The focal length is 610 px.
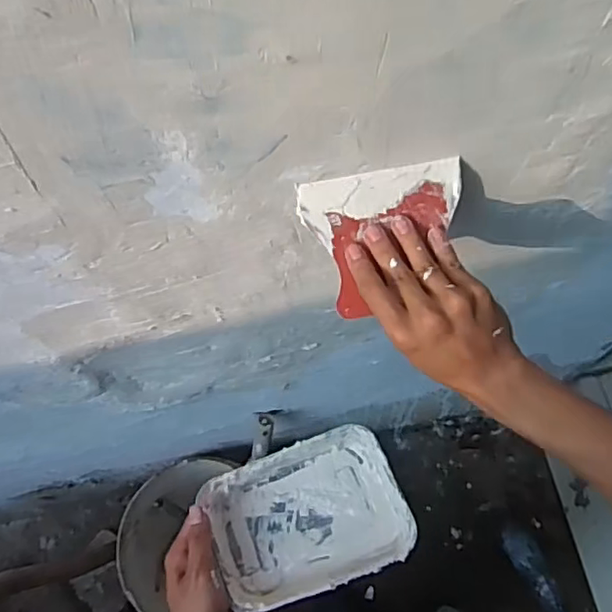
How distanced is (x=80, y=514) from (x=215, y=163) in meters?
1.431

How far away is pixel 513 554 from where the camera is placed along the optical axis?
1.462m

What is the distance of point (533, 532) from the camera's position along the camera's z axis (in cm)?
151.3

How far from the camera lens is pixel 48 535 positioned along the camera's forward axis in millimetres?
1583

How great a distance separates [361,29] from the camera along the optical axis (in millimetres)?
325

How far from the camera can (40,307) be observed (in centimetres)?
54.4

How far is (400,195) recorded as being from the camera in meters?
0.463

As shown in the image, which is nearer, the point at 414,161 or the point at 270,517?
the point at 414,161

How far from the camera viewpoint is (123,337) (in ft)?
2.148

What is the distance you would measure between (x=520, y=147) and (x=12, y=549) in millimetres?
1651

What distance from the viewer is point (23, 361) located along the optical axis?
2.127 ft

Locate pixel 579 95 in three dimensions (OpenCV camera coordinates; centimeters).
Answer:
(19.0, -14.6, 42.2)

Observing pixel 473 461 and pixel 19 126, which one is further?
pixel 473 461

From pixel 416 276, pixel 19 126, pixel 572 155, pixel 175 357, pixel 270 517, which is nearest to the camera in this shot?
pixel 19 126

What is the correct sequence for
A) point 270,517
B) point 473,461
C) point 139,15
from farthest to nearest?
1. point 473,461
2. point 270,517
3. point 139,15

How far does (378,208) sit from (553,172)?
0.541 feet

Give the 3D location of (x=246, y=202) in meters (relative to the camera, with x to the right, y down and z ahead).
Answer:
(-0.044, -0.077, 0.459)

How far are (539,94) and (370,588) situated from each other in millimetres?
1379

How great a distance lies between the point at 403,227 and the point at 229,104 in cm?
16.7

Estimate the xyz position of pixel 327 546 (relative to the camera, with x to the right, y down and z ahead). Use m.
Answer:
(0.020, 0.219, 0.557)

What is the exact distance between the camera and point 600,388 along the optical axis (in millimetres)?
1633

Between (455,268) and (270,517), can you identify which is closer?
(455,268)

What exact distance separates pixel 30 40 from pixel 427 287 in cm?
28.7
